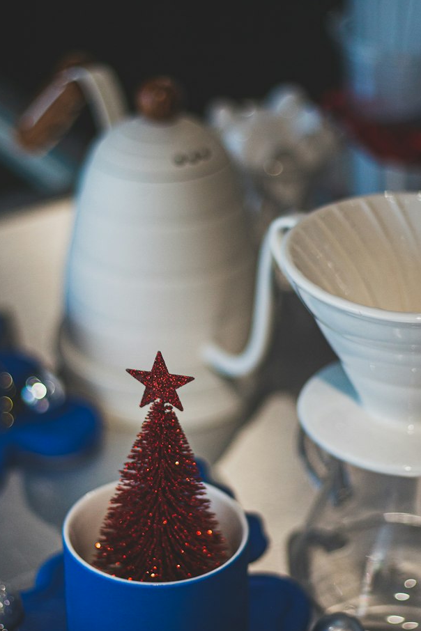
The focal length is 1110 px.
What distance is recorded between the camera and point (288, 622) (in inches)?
20.0

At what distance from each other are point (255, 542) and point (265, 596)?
4 cm

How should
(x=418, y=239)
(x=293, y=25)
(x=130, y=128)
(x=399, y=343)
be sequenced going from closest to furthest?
(x=399, y=343) < (x=418, y=239) < (x=130, y=128) < (x=293, y=25)

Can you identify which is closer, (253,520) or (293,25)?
(253,520)

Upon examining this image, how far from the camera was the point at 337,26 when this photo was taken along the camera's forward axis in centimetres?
97

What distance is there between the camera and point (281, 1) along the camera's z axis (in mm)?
1991

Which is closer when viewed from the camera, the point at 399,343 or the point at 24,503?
the point at 399,343

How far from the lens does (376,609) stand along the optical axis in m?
0.54

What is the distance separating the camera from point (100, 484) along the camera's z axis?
63 centimetres

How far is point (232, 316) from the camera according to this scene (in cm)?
64

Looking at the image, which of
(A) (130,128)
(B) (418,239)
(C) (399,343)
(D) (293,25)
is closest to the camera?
(C) (399,343)

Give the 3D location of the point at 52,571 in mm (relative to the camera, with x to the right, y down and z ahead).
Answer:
(-77, 124, 532)

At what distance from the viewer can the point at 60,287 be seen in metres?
0.80

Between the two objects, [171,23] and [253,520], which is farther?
[171,23]

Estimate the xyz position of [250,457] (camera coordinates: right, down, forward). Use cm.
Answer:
(2, 8, 64)

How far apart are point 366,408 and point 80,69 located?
12.6 inches

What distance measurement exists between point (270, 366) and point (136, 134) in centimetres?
18

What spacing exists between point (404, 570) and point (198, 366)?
164mm

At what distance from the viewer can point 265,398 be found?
686 millimetres

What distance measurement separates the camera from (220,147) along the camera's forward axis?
2.07ft

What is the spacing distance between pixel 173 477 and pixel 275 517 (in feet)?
0.54

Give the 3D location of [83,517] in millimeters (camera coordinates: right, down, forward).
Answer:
(-54, 86, 471)

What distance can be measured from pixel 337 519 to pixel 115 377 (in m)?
0.16
